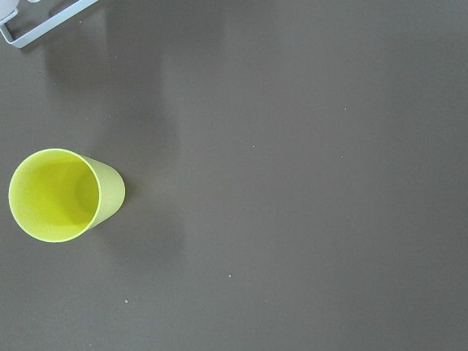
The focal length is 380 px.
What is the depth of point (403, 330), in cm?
38.3
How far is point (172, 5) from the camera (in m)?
0.390
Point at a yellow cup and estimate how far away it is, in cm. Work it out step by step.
Position in the image: (61, 195)
Edges: (49, 242), (79, 155)
Size in pixels = sqrt((79 - 49)^2 + (242 - 155)^2) = 92 px
True size: about 8.6 cm
Distance = focal length * true size / size in pixels = 380 * 8.6 / 92 = 35.5 cm
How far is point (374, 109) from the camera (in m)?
0.385
